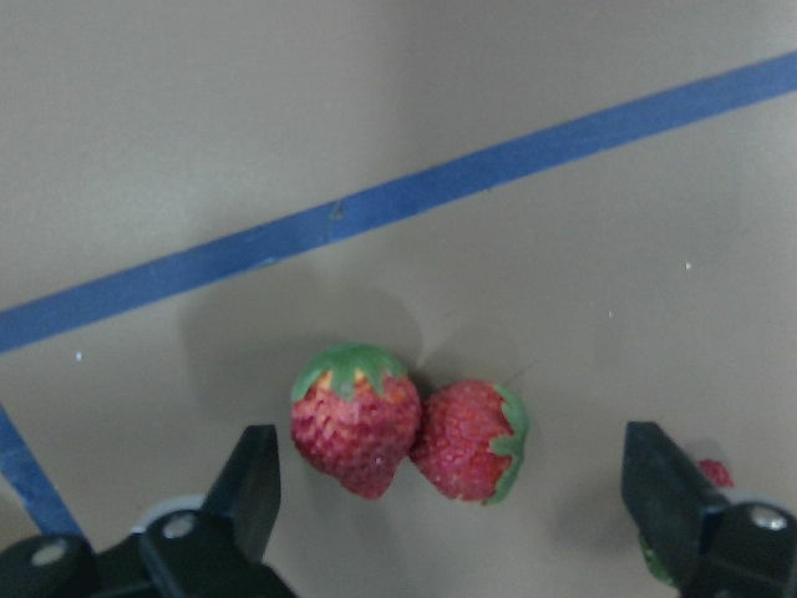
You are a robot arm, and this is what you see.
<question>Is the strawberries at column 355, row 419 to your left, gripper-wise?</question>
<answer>Yes</answer>
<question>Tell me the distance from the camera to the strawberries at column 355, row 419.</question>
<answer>13.4 cm</answer>
